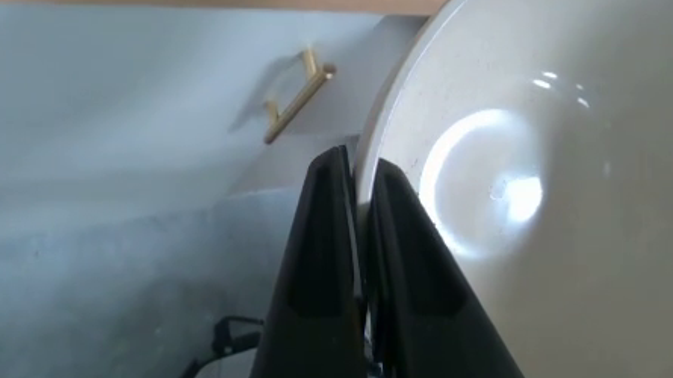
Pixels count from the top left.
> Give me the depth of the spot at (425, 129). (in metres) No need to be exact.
0.16 m.
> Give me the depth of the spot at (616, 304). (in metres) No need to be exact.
0.17 m.
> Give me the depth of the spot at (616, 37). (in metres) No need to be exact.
0.15 m.
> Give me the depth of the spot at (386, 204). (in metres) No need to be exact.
0.10 m.
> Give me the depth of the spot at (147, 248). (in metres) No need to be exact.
0.90 m.
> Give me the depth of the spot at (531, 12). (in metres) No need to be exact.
0.14 m.
